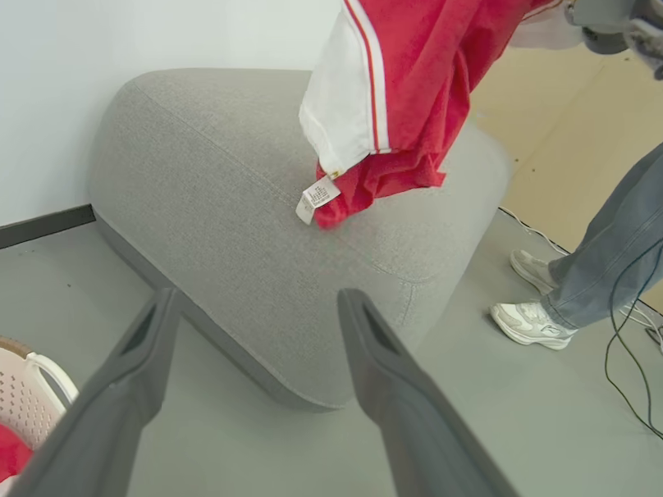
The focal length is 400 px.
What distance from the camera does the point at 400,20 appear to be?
343mm

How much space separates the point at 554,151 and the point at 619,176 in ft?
0.838

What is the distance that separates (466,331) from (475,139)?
19.08 inches

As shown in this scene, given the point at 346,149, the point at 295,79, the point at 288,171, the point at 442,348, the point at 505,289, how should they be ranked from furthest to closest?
the point at 505,289
the point at 442,348
the point at 295,79
the point at 288,171
the point at 346,149

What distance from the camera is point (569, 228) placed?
1.943 m

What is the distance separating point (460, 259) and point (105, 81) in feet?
1.941

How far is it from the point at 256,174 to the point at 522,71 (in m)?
1.730

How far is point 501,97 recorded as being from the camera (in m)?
1.892

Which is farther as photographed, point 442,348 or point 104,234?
point 442,348

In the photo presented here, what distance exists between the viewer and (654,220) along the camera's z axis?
3.439 ft

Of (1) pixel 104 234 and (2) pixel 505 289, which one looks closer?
(1) pixel 104 234

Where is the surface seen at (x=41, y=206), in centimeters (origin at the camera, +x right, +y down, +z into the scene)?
(-48.8, -7.1, 61.9)

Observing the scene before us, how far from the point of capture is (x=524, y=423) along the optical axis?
0.924 m

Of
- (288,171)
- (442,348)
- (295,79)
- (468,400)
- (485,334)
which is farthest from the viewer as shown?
(485,334)

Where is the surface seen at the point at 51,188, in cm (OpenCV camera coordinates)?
(-46.4, -10.1, 61.3)

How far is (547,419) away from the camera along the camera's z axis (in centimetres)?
97.0

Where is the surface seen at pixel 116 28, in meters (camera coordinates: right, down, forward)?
(-0.305, -0.317, 0.535)

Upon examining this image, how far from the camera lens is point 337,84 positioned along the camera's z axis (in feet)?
1.235

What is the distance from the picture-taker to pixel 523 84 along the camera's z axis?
72.34 inches

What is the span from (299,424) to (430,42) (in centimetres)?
54.8

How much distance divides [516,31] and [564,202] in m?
1.800

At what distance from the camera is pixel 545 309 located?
1.150 meters

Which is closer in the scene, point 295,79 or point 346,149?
point 346,149
